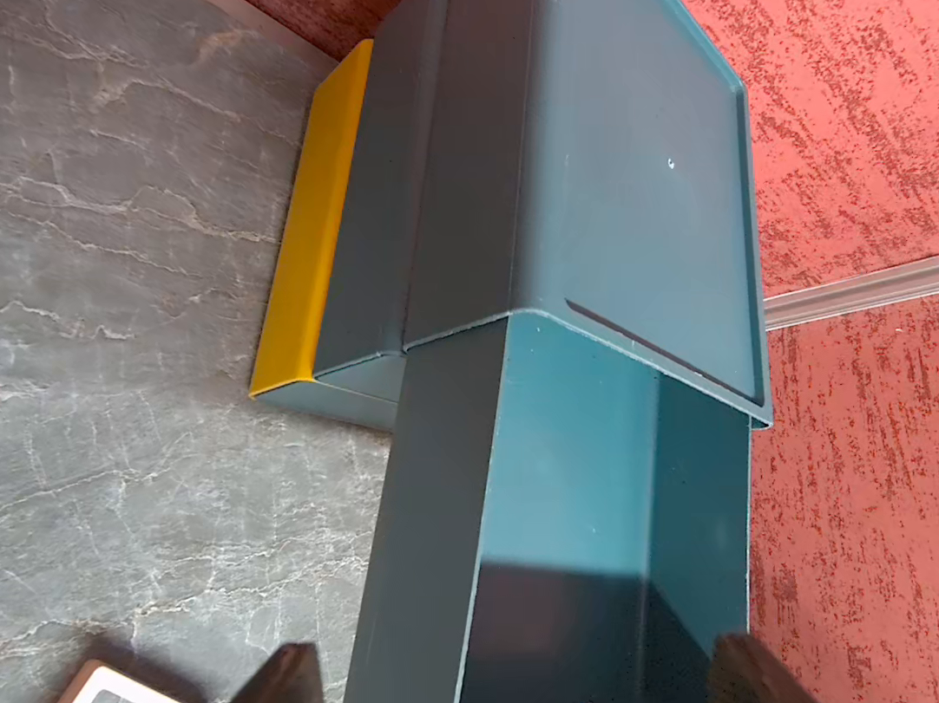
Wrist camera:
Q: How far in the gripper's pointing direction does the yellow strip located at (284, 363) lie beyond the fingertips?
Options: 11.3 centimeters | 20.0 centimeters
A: 20.0 centimeters
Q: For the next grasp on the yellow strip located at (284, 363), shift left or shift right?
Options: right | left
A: left
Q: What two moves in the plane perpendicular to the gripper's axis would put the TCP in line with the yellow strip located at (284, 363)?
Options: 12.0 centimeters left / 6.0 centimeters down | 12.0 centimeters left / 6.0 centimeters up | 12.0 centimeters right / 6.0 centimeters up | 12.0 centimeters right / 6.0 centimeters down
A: 12.0 centimeters left / 6.0 centimeters down
